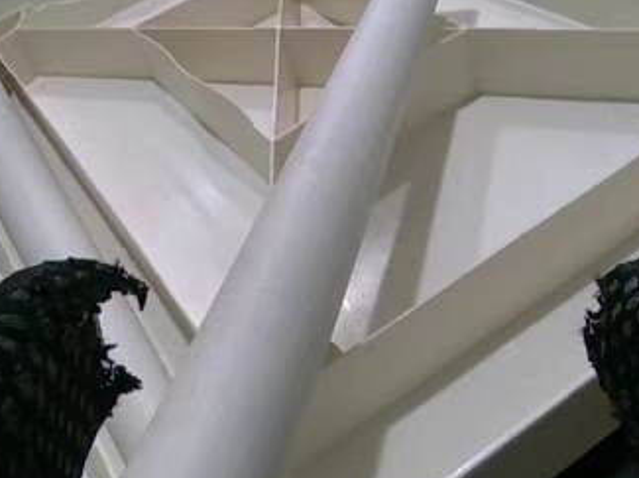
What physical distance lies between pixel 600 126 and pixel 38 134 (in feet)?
0.899

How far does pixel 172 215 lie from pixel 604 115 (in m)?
0.172

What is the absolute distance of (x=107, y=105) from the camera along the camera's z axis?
1.346 feet

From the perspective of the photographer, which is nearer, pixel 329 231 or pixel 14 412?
pixel 14 412

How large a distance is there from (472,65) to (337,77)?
0.286 feet

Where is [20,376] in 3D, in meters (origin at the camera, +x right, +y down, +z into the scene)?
(-0.028, 0.013, 0.074)

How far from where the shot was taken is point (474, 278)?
222 millimetres

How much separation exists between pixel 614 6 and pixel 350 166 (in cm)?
17.4

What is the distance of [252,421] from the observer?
6.57 inches

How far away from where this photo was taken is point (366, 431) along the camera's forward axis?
22.2 cm

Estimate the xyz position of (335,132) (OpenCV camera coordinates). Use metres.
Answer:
(0.005, -0.031, 0.235)

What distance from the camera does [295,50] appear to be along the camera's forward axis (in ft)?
1.172

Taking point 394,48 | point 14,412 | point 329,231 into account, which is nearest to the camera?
point 14,412

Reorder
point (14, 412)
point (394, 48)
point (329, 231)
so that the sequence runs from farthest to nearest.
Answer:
point (394, 48) → point (329, 231) → point (14, 412)

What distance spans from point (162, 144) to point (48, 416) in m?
0.298

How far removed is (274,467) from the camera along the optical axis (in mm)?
166

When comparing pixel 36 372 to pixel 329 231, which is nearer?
pixel 36 372

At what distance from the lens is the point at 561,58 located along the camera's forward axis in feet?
1.010

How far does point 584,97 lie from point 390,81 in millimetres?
96

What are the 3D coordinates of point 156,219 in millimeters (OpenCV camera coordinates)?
(-67, -8, 322)

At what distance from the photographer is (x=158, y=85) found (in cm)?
41.2

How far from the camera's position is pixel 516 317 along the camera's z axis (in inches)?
9.32
